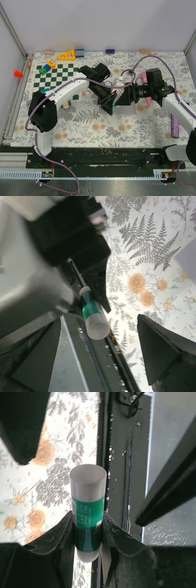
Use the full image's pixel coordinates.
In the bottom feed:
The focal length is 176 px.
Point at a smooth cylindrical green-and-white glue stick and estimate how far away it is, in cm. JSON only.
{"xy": [88, 487], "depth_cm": 8.8}
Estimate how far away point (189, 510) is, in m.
0.58
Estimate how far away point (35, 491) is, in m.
0.28
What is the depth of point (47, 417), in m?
0.27
